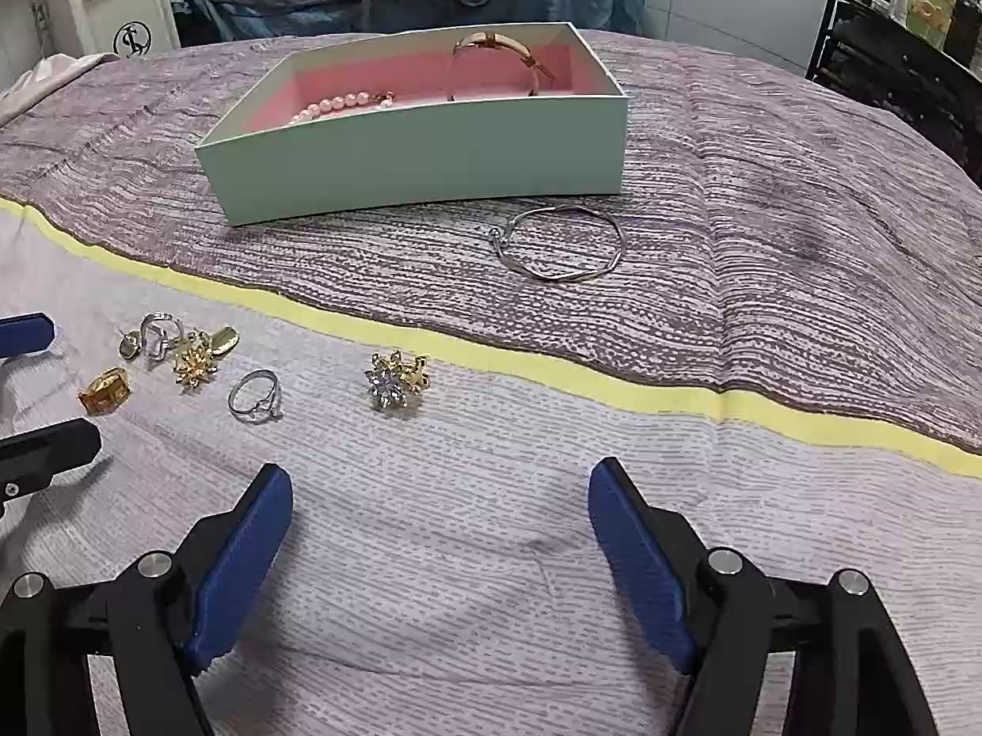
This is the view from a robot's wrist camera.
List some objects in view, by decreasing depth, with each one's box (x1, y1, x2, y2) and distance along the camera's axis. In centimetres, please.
green pink box: [196, 23, 628, 226]; 18.8 cm
silver ring: [227, 369, 283, 425]; 15.0 cm

